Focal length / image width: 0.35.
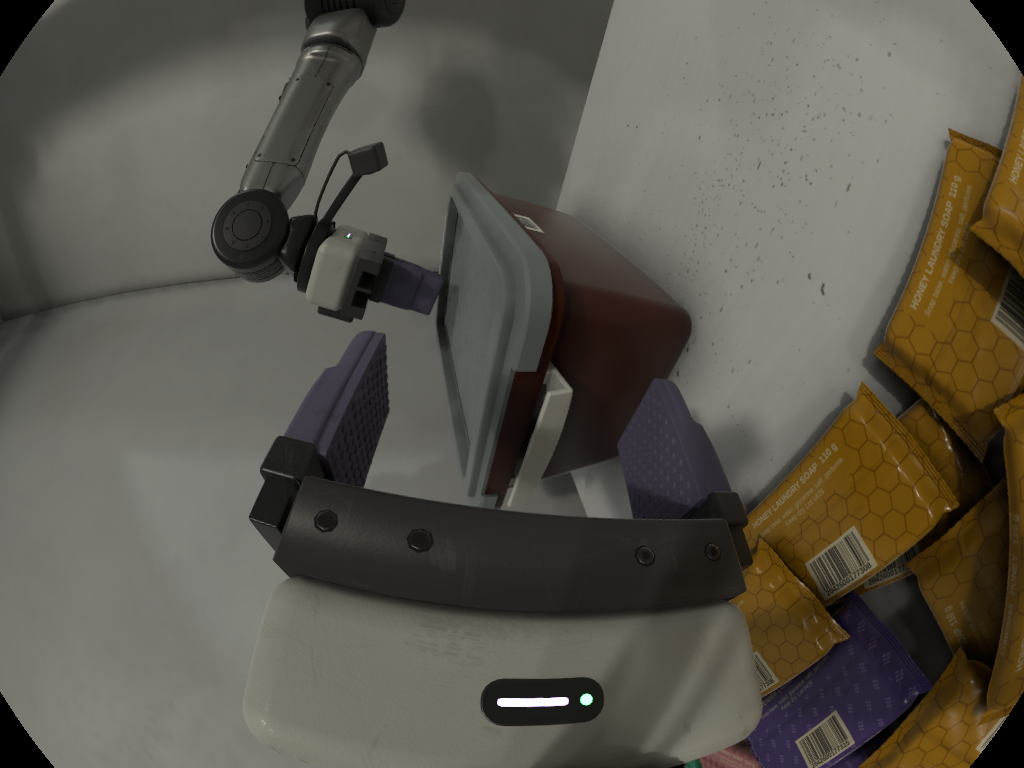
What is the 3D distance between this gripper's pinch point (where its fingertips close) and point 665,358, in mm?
149

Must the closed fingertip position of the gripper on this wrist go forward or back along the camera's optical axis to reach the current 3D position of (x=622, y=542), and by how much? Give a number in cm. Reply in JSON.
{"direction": "back", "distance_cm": 6.7}

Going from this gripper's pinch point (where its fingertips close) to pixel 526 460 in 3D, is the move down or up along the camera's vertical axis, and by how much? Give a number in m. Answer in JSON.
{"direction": "down", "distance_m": 0.040}

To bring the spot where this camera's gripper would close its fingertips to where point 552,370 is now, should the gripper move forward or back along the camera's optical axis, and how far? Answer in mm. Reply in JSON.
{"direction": "forward", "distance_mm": 56}

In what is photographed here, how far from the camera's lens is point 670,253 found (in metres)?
0.244

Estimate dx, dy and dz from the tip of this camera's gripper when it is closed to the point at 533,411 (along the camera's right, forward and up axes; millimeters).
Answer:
(11, 70, -11)

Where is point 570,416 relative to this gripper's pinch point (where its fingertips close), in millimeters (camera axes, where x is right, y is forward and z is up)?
(38, 108, -18)

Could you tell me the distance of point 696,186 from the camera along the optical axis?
0.207 m

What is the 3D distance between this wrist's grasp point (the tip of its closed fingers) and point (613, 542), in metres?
0.075

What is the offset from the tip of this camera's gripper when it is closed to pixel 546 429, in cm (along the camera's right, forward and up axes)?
(1.7, 5.9, -2.0)

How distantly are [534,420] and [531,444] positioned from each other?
21 millimetres

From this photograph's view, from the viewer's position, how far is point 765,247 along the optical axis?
0.163 m

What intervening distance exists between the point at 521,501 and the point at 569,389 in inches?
4.08

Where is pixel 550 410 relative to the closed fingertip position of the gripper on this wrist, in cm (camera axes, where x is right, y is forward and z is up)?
(1.8, 4.8, -0.9)

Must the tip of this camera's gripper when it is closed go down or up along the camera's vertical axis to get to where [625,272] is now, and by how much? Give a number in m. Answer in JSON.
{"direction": "up", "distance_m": 0.085}

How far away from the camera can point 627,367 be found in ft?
0.740

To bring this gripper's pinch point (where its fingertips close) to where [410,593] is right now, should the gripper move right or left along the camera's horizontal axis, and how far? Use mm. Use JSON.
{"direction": "left", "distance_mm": 18}

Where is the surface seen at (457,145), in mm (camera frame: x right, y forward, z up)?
(-106, 591, 466)

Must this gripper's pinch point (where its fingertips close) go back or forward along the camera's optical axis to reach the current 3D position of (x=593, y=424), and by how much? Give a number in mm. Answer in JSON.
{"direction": "forward", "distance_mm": 126}

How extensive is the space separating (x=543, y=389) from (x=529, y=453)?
3.7 cm
